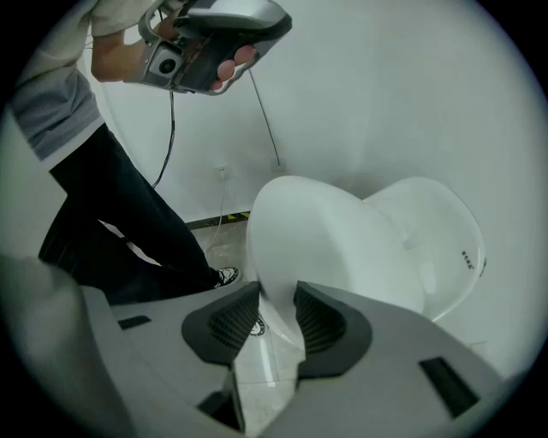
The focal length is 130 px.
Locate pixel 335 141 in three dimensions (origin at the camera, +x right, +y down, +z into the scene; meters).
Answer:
(0.358, -0.473, 0.677)

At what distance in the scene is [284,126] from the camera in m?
0.589

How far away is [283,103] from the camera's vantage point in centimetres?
50.3

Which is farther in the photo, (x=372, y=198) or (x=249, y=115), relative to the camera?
(x=249, y=115)

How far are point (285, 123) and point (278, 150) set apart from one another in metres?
0.154

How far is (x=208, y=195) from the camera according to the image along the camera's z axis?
81.1cm

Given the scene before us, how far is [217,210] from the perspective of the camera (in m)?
0.918

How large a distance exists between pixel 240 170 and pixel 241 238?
0.468 m

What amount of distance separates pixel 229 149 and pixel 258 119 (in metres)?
0.219

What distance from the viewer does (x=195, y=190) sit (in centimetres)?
76.3

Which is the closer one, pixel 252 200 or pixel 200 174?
pixel 200 174

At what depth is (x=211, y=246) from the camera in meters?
0.890

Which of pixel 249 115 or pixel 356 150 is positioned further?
pixel 356 150

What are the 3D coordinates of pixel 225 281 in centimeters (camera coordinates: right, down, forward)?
(-27.0, 33.0, 63.2)

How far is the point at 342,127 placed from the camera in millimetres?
618

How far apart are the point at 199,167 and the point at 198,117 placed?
275 mm

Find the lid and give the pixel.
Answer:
[308, 248]

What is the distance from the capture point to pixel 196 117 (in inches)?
18.78
